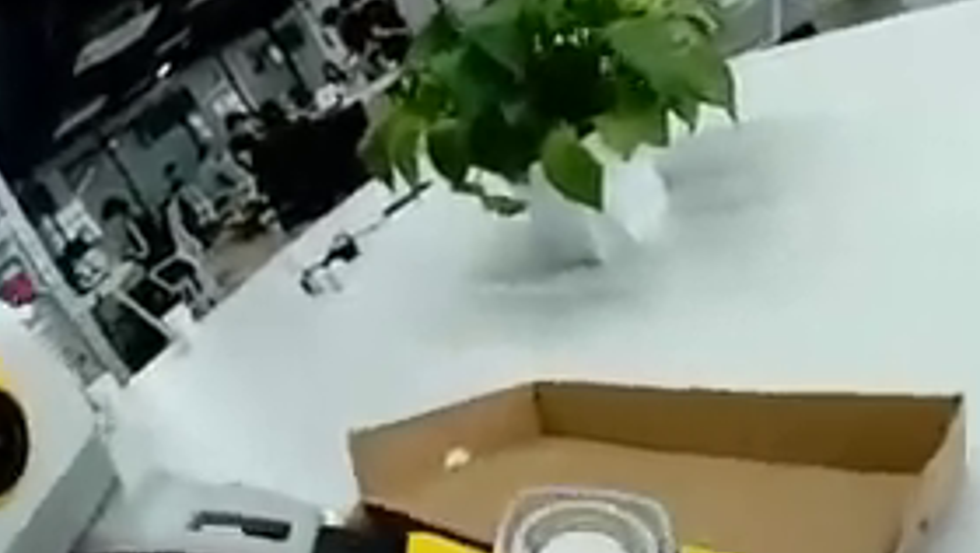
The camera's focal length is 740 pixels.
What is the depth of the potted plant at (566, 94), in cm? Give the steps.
Actual span ≈ 25.1 cm
Edge pixels: (427, 25), (665, 144)
Span in pixels = √((665 - 427)² + (144 - 25)²) = 266 px
Depth = focal length × actual span / span in pixels = 740 × 25.1 / 266 = 69.8 cm
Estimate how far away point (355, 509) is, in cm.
39.5
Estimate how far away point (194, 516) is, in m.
0.158
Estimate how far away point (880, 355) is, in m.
0.432
